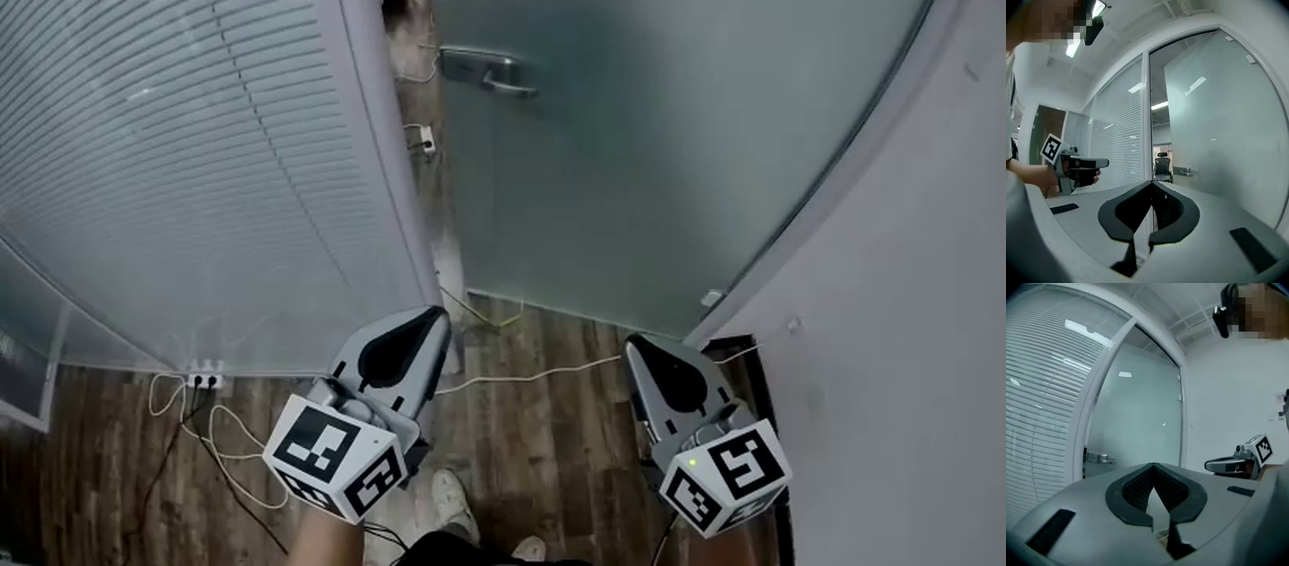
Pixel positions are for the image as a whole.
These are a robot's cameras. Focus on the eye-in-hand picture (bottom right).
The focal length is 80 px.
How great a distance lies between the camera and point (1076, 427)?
27.5 cm

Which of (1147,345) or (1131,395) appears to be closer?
(1131,395)

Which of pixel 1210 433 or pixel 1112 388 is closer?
pixel 1112 388

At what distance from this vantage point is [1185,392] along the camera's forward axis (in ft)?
3.46

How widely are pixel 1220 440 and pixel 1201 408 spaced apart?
0.50 m

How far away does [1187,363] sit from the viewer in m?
1.37

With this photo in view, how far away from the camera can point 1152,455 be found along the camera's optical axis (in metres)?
0.62

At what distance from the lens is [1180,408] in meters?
1.01

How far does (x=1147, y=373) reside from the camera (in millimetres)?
664

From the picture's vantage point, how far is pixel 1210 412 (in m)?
0.93

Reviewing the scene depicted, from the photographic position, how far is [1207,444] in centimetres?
88.0

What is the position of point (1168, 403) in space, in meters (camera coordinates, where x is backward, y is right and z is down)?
(-0.836, 0.214, -0.216)

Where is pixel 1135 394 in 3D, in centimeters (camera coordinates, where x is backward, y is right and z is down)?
(-56.6, -8.4, -21.2)

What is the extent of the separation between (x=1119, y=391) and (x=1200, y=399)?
3.708 feet

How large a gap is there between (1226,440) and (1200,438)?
1.026 ft

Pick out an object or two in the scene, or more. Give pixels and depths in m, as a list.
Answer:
- handle (1100, 459): 0.377 m

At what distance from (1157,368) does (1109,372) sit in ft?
1.84

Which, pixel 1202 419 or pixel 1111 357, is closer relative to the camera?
pixel 1111 357
